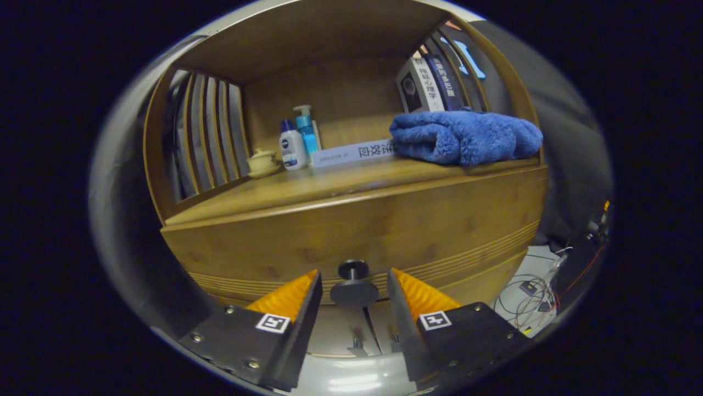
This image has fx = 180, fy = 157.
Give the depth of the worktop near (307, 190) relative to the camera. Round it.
6 in

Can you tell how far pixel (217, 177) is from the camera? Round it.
12 in

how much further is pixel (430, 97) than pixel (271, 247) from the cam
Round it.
5 in

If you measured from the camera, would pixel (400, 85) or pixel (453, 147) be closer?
pixel (453, 147)

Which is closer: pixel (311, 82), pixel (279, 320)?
pixel (279, 320)

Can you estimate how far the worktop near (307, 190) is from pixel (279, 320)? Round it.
5 in

